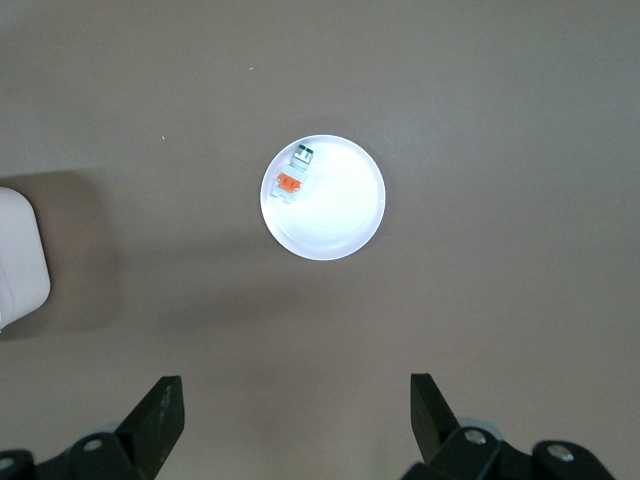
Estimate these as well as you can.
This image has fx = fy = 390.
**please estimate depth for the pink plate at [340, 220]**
0.590 meters

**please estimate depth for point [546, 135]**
0.566 meters

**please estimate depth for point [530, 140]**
0.568 meters

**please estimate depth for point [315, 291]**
0.607 meters

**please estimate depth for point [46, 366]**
0.636 meters

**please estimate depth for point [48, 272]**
0.611 meters

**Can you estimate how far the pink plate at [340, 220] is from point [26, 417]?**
0.625 meters

